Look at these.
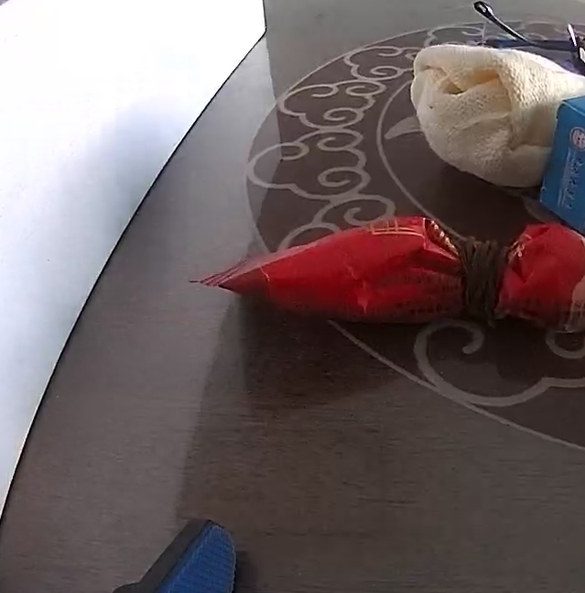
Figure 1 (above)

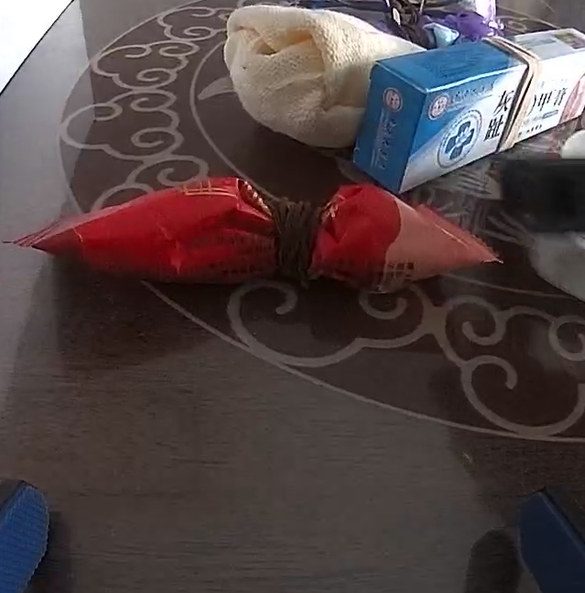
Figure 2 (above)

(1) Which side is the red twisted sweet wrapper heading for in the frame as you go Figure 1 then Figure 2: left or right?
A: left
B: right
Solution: A
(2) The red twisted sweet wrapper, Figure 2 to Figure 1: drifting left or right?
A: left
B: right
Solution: B
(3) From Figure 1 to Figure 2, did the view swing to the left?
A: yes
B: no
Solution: B
